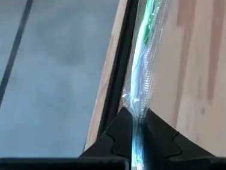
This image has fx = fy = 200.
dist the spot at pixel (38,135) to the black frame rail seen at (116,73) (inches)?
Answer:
52.3 in
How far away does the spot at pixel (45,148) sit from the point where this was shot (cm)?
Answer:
140.9 cm
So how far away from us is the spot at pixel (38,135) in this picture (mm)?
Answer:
1455 mm
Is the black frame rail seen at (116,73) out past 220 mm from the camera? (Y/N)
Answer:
Y
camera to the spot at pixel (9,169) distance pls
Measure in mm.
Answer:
35 mm
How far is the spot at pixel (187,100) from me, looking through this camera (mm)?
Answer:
287 mm
